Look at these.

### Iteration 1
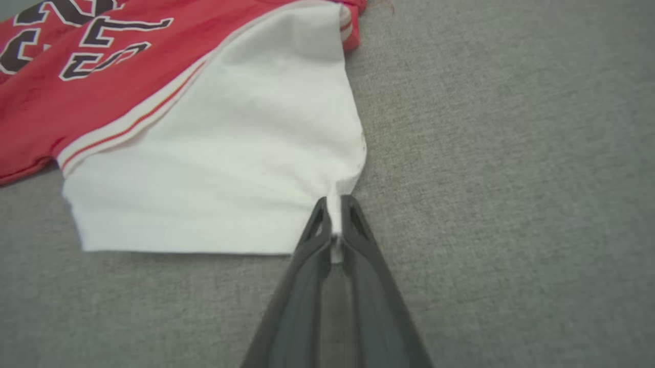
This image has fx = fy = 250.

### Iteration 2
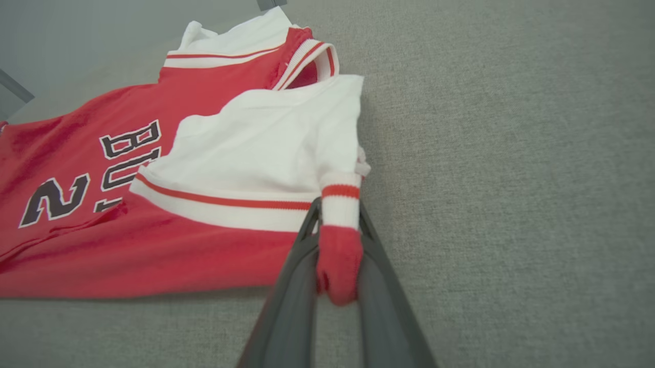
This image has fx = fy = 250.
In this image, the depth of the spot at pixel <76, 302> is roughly 15.5 centimetres.
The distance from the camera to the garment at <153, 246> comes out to 14.2 centimetres.
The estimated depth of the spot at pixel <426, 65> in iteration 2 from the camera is 18.3 centimetres.
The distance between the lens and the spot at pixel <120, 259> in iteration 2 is 14.5 centimetres.
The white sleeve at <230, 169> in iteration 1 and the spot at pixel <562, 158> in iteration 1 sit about 13.0 centimetres from each other.
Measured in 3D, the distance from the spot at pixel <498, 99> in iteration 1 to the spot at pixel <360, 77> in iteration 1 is 6.2 centimetres.
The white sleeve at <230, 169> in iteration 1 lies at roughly 11.0 centimetres from the camera.
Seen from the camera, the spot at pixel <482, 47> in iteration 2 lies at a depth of 18.1 centimetres.
